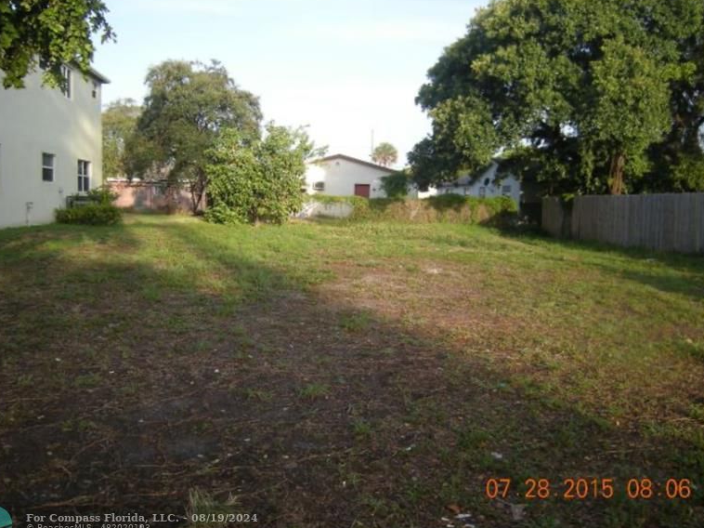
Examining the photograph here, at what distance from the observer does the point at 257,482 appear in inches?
111

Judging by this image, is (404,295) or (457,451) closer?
(457,451)

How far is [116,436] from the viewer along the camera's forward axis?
327cm

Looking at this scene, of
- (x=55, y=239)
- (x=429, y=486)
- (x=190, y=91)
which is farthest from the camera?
(x=190, y=91)

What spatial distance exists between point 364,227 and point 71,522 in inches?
760

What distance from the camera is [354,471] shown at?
2962 millimetres

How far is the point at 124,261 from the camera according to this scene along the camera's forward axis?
9.46 m

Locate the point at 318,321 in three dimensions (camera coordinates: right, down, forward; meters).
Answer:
(-0.37, 0.63, 6.14)

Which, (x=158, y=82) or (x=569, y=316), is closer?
(x=569, y=316)

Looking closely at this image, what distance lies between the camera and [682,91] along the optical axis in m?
18.1

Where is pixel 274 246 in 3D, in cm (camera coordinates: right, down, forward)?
(-178, -39, 1282)

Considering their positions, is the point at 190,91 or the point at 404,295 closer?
the point at 404,295

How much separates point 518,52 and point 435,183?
578 centimetres

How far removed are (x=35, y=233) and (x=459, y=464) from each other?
12352mm

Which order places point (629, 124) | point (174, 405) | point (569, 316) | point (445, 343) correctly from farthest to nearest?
1. point (629, 124)
2. point (569, 316)
3. point (445, 343)
4. point (174, 405)

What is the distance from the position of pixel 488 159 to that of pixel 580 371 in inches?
559

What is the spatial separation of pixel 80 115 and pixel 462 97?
1251cm

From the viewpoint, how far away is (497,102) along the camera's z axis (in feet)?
58.9

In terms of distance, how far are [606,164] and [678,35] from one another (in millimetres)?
4341

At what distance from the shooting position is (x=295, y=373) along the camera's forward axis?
14.6ft

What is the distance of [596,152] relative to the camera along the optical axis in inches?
716

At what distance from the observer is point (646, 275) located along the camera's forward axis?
10179 mm

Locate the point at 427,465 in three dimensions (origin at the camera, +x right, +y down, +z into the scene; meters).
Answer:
(0.41, 1.09, 3.04)
